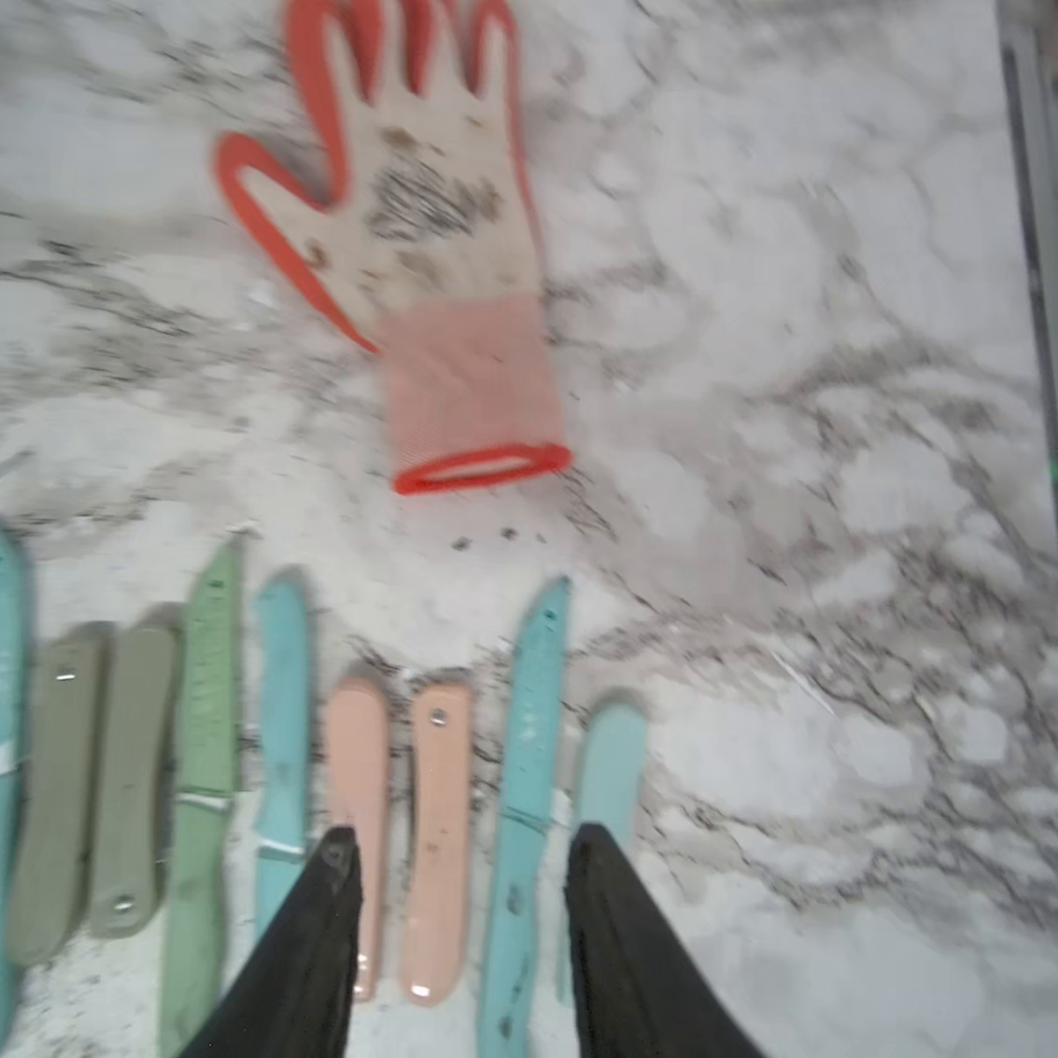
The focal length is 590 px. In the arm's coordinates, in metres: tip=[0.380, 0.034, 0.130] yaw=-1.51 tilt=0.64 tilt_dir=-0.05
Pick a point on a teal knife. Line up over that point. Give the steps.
Teal knife: pixel (536, 685)
Going straight down, the gripper lands at: (423, 737)
Offset right in the picture ≈ 0.042 m
Offset up in the picture ≈ 0.017 m
Picture right, in the arm's axes = (cos(yaw), sin(yaw)) = (cos(-1.51), sin(-1.51)) = (0.061, -0.998)
Picture up, in the arm's axes = (-sin(yaw), cos(yaw)) = (0.998, 0.061)
Move = offset right × picture right + offset up × picture up = 0.042 × (0.061, -0.998) + 0.017 × (0.998, 0.061) = (0.020, -0.041) m
Goal = tip + move = (0.380, 0.034) + (0.020, -0.041) = (0.400, -0.007) m
Length of the move = √(0.020² + (-0.041)²) = 0.046 m
Lined up before moving (within 0.02 m)? 0.046 ≥ 0.02, so no
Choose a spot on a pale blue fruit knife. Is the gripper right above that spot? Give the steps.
Pale blue fruit knife: pixel (283, 622)
Going straight down, the gripper lands at: (423, 737)
Offset right in the picture ≈ -0.052 m
Offset up in the picture ≈ 0.038 m
Picture right, in the arm's axes = (cos(yaw), sin(yaw)) = (cos(-1.51), sin(-1.51)) = (0.061, -0.998)
Picture up, in the arm's axes = (-sin(yaw), cos(yaw)) = (0.998, 0.061)
Move = offset right × picture right + offset up × picture up = -0.052 × (0.061, -0.998) + 0.038 × (0.998, 0.061) = (0.035, 0.054) m
Goal = tip + move = (0.380, 0.034) + (0.035, 0.054) = (0.415, 0.088) m
Length of the move = √(0.035² + 0.054²) = 0.064 m
Lined up (within 0.02 m)? 0.064 ≥ 0.02, so no
